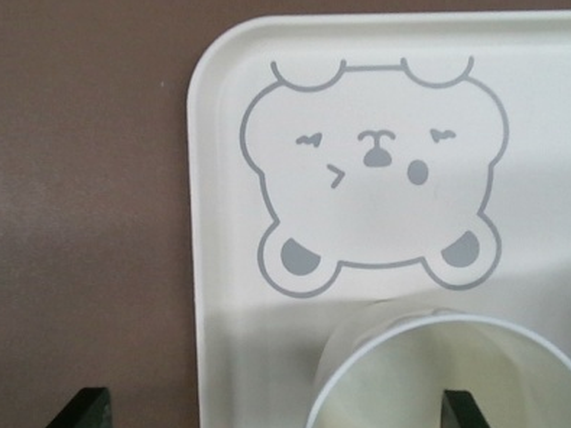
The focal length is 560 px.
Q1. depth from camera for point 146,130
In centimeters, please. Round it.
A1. 22 cm.

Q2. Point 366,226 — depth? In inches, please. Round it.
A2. 8 in.

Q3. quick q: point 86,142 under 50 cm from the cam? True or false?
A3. True.

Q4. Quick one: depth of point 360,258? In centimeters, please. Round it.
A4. 21 cm.

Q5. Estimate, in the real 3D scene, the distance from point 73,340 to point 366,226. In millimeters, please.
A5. 121 mm.

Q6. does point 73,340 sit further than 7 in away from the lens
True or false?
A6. True.

